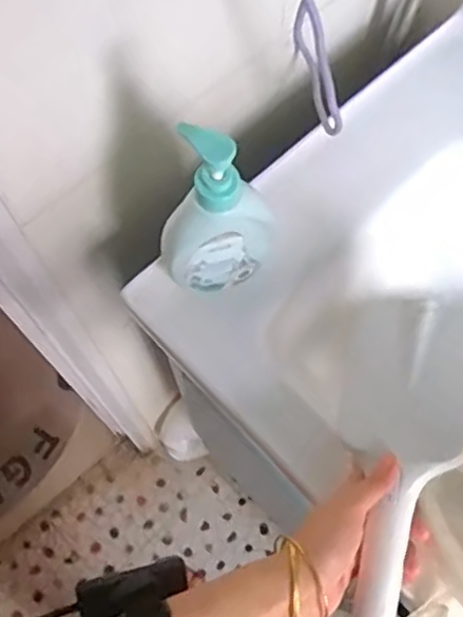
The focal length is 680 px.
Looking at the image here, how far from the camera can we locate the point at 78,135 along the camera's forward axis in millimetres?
538

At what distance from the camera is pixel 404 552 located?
1.547 ft

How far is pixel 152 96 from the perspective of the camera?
559 mm

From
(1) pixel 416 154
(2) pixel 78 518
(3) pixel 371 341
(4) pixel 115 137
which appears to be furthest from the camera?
(2) pixel 78 518

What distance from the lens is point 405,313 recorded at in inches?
20.08

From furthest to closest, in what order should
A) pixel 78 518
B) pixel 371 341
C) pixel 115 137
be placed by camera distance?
pixel 78 518
pixel 115 137
pixel 371 341

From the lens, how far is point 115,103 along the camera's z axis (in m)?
0.540

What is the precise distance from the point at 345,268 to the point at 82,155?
25.2 cm

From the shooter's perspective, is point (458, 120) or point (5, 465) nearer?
point (458, 120)

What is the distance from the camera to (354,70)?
29.92 inches

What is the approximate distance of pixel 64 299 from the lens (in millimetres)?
668

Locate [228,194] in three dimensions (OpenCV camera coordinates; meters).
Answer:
(-0.002, -0.076, 0.456)

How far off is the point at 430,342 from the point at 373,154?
8.63 inches

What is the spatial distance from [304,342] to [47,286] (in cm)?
24.2

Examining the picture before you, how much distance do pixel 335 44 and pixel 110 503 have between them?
97.4 centimetres

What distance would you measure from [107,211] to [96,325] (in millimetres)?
208

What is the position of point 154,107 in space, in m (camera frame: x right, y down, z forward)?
(-0.063, -0.167, 0.571)

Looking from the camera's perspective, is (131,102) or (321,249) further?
(321,249)

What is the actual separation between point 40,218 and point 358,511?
34.5 cm

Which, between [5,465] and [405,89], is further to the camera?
[5,465]

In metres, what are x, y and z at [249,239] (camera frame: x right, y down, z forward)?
(0.014, -0.053, 0.525)

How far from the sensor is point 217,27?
1.804 ft

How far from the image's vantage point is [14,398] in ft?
4.590
